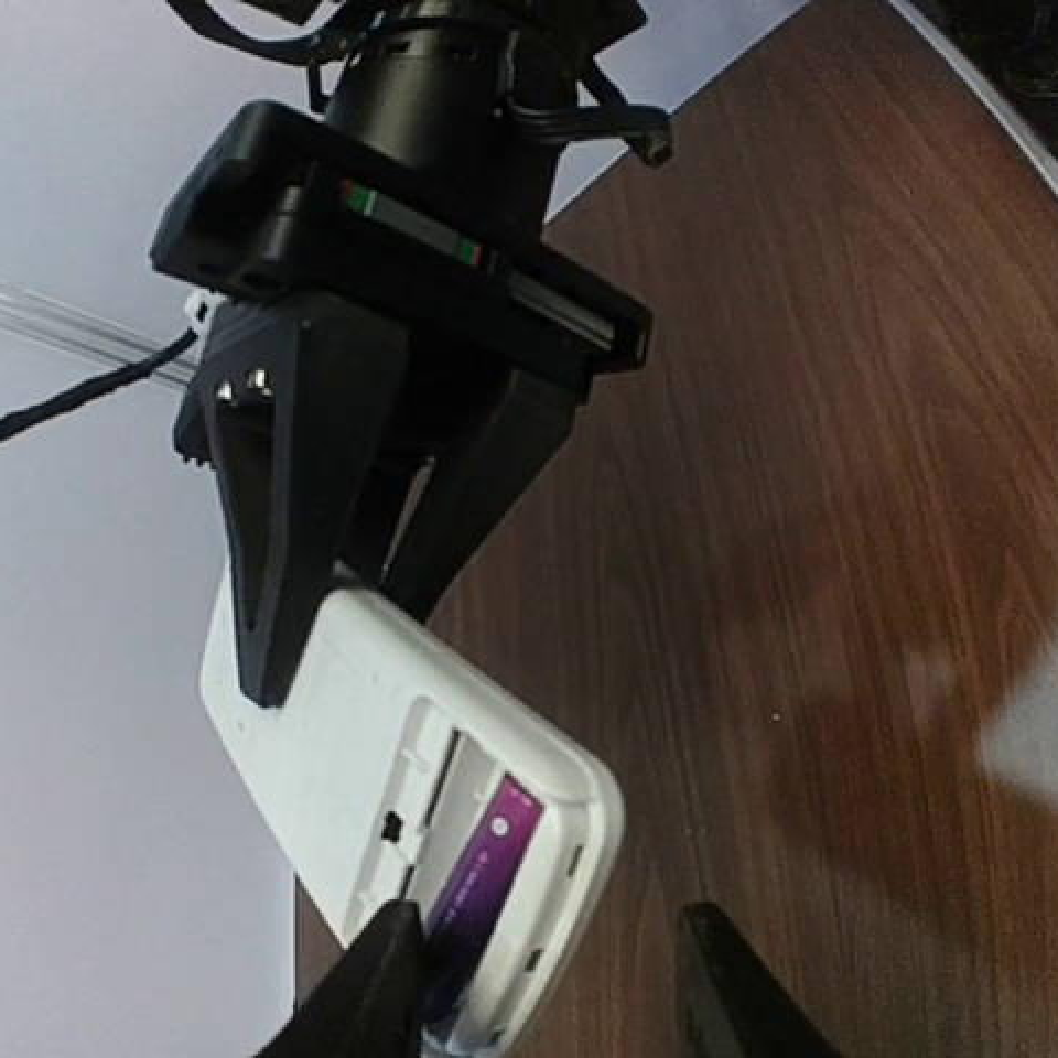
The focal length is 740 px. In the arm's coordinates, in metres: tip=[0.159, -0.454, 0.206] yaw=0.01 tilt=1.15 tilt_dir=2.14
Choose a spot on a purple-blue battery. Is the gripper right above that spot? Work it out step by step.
Purple-blue battery: pixel (461, 924)
Spot straight below the gripper: (548, 936)
Gap right in the image ≈ -0.007 m
Gap up in the image ≈ 0.002 m
Image right, in the arm's axes = (cos(yaw), sin(yaw)) = (cos(0.01), sin(0.01)) = (1.000, 0.010)
Image up, in the arm's axes = (-sin(yaw), cos(yaw)) = (-0.010, 1.000)
Move = gap right × image right + gap up × image up = -0.007 × (1.000, 0.010) + 0.002 × (-0.010, 1.000) = (-0.007, 0.002) m
Target = tip + move = (0.159, -0.454) + (-0.007, 0.002) = (0.152, -0.452) m
Length of the move = √((-0.007)² + 0.002²) = 0.007 m
Lined up (within 0.02 m)? 0.007 < 0.02, so yes
